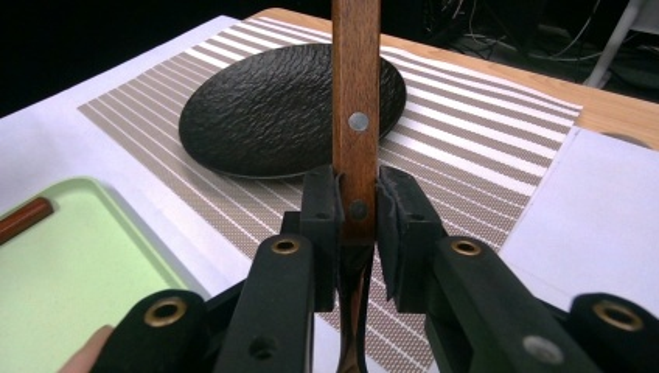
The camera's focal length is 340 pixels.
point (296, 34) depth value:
45.7 centimetres
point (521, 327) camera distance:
4.9 centimetres
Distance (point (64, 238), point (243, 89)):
20.3 centimetres
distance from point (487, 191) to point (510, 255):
5.2 centimetres
